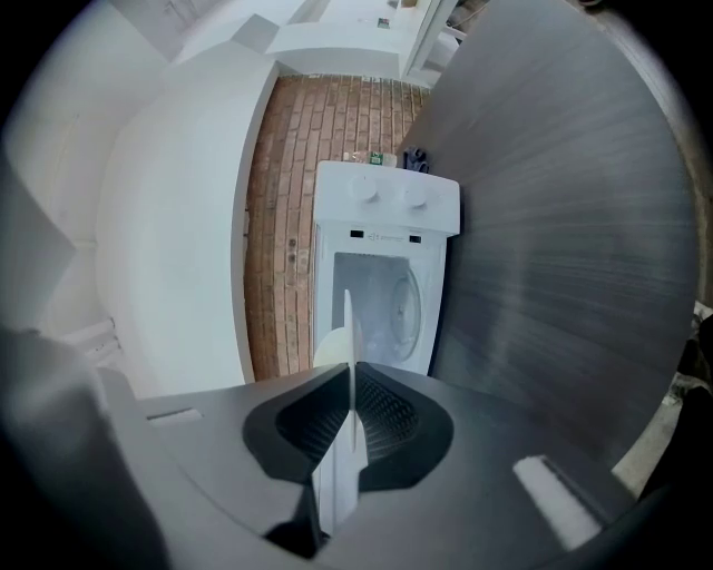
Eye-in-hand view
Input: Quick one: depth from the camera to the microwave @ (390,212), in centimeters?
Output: Approximately 24.7 cm
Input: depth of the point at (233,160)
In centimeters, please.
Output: Approximately 54.3 cm
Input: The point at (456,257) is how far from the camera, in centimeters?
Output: Approximately 29.3 cm
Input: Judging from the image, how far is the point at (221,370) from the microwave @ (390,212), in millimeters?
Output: Approximately 1038 mm
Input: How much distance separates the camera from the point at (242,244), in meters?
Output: Approximately 0.688 m
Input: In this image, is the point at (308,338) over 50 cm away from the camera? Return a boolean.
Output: True
